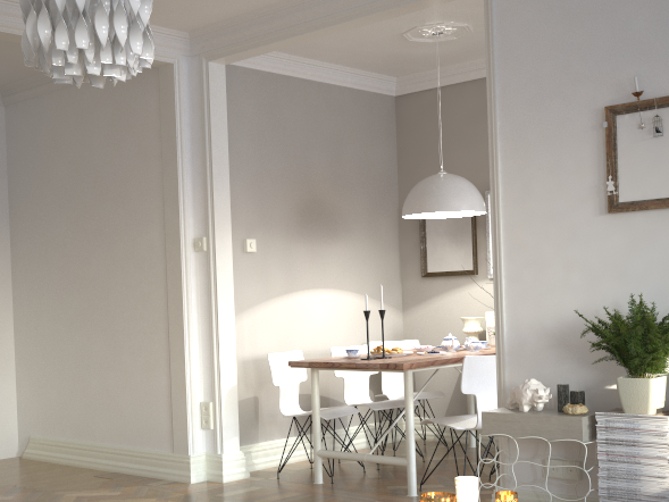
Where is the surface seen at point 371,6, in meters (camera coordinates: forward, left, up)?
(5.44, -0.19, 1.29)

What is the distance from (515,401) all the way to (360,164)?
3.34 meters

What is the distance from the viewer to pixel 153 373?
6403mm

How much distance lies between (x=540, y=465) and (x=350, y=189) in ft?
11.5

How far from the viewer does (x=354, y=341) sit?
7.47 meters

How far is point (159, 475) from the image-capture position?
629 cm

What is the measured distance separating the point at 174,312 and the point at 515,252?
7.68 feet

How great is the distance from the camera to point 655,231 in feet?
14.6

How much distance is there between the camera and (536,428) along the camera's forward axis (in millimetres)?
4446

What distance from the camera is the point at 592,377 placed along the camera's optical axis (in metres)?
4.62

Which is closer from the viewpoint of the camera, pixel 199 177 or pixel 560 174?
pixel 560 174

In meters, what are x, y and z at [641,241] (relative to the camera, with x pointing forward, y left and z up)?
(4.49, -1.32, 0.04)

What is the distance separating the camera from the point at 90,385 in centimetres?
685

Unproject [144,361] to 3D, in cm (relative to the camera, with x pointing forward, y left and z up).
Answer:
(646, 123, -72)

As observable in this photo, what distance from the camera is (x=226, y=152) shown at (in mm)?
6360

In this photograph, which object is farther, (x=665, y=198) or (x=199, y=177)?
(x=199, y=177)

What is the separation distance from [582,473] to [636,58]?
1.84 meters

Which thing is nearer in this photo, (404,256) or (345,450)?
(345,450)

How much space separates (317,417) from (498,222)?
5.94 ft

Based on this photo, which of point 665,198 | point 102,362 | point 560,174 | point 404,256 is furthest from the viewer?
point 404,256

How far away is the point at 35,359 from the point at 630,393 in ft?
15.0

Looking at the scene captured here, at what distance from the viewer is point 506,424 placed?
4.54 meters

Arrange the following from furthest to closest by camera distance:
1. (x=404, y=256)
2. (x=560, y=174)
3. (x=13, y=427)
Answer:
(x=404, y=256) → (x=13, y=427) → (x=560, y=174)
